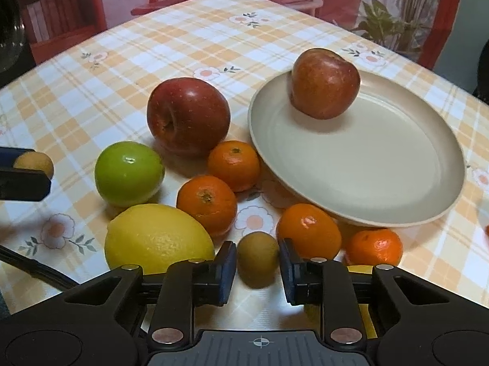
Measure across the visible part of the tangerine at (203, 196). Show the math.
Actual span ≈ 3.8 cm
Edge pixels: (186, 182), (233, 222)
Span in the image = √((233 - 186)² + (222 - 182)²) = 62 px
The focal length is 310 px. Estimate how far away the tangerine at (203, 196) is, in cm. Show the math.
Depth = focal length · actual span / span in the image = 310 · 3.8 / 62 = 19.0 cm
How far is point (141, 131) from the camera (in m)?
0.261
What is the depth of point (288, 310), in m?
0.169
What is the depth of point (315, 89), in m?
0.241
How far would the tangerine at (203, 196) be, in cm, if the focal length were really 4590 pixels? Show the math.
Depth = focal length · actual span / span in the image = 4590 · 3.8 / 62 = 281.3 cm
